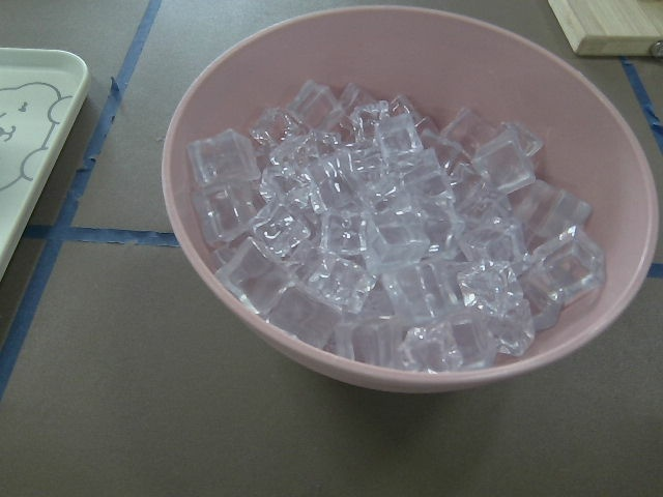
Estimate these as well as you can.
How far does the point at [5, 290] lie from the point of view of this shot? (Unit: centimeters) ~26.3 centimeters
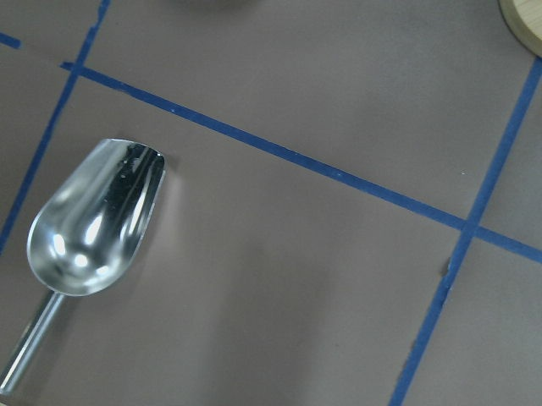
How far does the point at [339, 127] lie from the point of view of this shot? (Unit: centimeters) ~35.3 centimeters
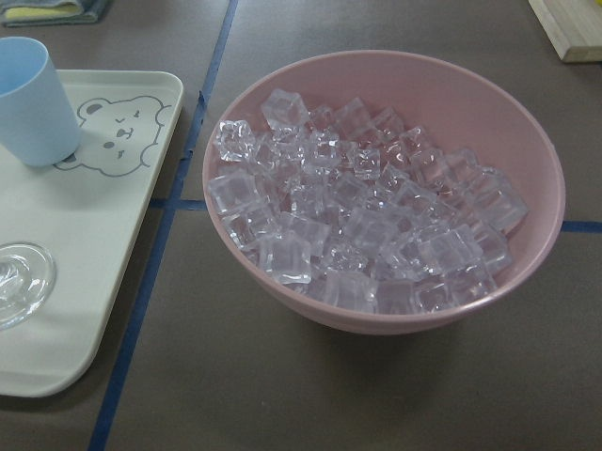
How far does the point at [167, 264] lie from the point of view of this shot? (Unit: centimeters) ~32.4 centimeters
